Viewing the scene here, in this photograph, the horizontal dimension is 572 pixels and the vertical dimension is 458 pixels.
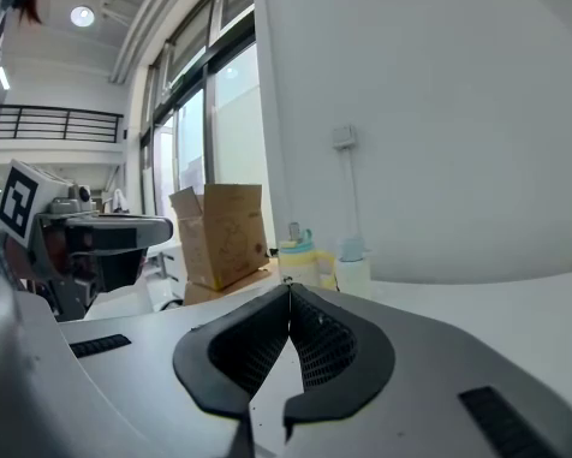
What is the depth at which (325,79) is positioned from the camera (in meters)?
0.582

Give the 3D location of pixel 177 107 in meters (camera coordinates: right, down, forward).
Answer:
(-1.513, -1.604, 1.904)

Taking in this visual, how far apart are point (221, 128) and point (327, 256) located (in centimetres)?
159.5

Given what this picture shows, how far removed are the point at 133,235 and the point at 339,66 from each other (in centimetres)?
84.2

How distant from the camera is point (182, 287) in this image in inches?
62.34

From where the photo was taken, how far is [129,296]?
3.566 feet

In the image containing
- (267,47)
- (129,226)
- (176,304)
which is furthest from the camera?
(176,304)

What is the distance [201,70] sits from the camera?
1435mm

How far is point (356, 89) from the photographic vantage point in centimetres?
53.1

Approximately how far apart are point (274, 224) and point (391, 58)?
0.836 meters

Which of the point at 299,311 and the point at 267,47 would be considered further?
the point at 267,47

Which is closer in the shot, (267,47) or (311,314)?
(311,314)

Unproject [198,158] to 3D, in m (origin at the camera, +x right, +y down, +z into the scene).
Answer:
(-0.925, -0.722, 1.698)

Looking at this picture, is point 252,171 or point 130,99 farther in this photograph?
point 130,99

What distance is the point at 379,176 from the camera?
569 mm

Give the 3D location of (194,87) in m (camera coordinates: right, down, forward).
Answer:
(-1.125, -1.657, 1.621)

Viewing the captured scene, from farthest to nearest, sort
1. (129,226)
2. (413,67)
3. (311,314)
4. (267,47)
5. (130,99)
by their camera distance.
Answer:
(130,99) > (267,47) > (413,67) > (129,226) > (311,314)

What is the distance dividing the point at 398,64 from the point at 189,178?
6.841 ft

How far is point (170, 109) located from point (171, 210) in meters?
1.508

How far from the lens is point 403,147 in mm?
501

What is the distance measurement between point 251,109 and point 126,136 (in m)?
3.513

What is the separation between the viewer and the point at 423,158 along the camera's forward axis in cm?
47.3

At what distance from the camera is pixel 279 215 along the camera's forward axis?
81.1cm
